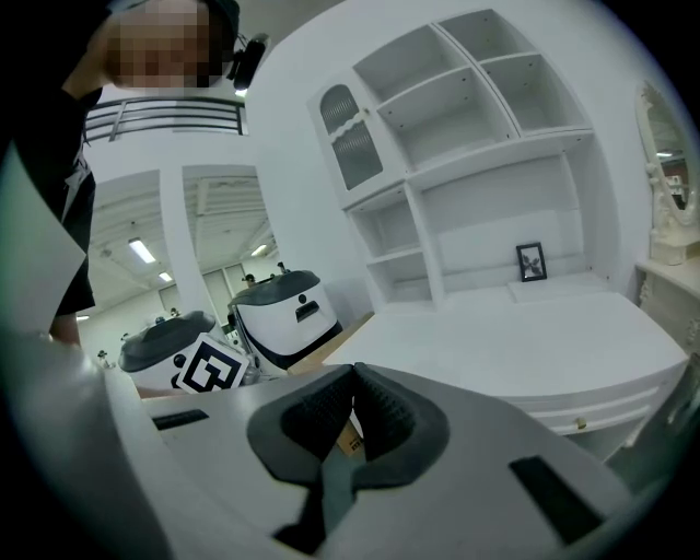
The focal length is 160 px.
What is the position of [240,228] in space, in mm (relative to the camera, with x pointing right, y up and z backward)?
(-2711, 1304, -3368)

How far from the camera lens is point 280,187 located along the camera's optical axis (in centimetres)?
139.2

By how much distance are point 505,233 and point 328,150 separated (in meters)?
0.896

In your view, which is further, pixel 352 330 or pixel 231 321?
pixel 231 321

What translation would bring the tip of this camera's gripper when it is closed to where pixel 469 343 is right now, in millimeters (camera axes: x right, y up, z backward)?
(327, -116, -283)

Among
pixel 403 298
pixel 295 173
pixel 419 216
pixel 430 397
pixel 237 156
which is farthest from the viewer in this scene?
pixel 237 156

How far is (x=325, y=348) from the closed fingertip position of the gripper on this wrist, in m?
0.743

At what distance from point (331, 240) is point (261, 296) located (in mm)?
634

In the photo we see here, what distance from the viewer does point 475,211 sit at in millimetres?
618

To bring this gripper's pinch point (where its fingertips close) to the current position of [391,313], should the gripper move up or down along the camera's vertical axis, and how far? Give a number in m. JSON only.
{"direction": "down", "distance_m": 0.089}

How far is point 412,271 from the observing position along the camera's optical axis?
0.886m

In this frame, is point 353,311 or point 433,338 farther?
point 353,311

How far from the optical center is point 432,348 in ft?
1.430

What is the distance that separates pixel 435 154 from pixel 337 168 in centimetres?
47.2

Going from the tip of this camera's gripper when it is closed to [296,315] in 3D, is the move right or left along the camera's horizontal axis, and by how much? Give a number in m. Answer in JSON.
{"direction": "left", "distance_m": 0.314}

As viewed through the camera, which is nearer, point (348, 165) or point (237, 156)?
point (348, 165)

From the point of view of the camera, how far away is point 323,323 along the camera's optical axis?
40.47 inches

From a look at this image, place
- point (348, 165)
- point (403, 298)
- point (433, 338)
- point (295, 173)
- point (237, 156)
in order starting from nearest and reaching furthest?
point (433, 338), point (348, 165), point (403, 298), point (295, 173), point (237, 156)

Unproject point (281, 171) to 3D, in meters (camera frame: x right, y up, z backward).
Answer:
(-0.688, 1.058, -1.318)

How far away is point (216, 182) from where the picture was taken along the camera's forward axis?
165.4 centimetres

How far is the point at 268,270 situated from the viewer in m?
5.283

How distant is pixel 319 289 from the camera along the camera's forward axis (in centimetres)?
107.1

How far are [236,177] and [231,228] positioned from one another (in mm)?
2017

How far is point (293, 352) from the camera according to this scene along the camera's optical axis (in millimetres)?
843

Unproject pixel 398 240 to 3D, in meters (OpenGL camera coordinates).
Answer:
(0.242, 0.234, -0.870)

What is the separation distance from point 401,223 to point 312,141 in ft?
3.203

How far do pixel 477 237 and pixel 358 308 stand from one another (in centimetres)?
89.5
